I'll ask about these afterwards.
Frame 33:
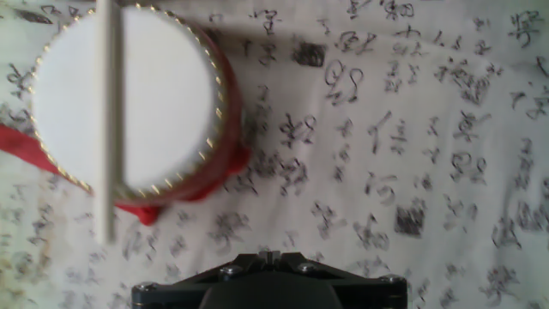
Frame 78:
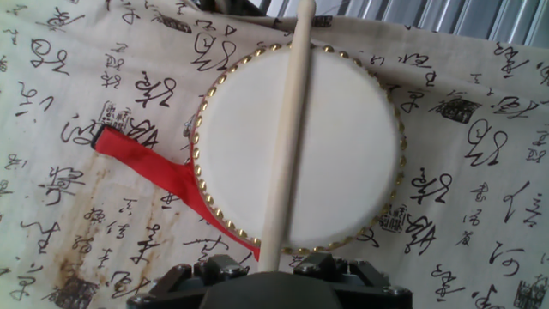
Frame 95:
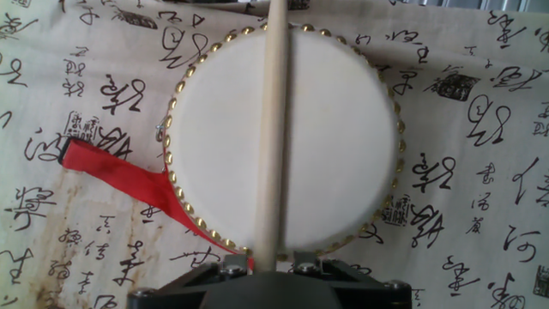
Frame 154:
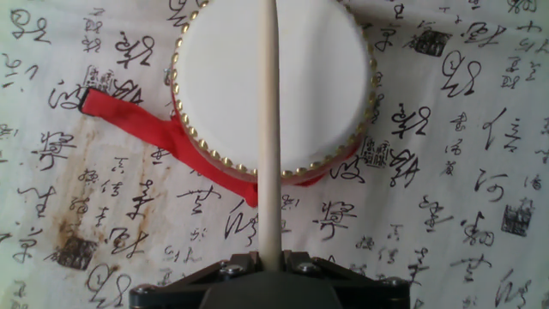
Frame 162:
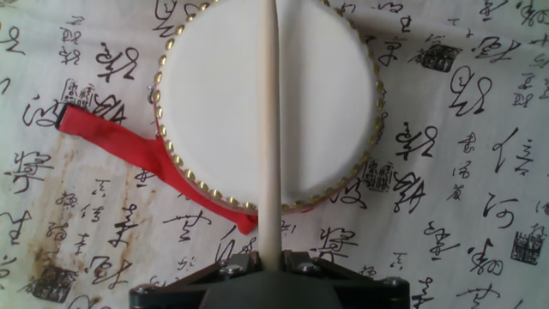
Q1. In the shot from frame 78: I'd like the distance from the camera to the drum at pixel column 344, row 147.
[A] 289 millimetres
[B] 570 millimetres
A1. [A]

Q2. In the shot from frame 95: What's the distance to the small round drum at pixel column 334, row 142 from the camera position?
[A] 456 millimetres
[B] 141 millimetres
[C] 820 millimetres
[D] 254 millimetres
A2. [D]

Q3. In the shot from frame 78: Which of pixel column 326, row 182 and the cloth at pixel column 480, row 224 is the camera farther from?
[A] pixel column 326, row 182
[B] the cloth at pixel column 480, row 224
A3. [B]

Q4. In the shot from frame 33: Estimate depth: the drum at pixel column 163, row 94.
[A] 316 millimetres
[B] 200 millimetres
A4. [A]

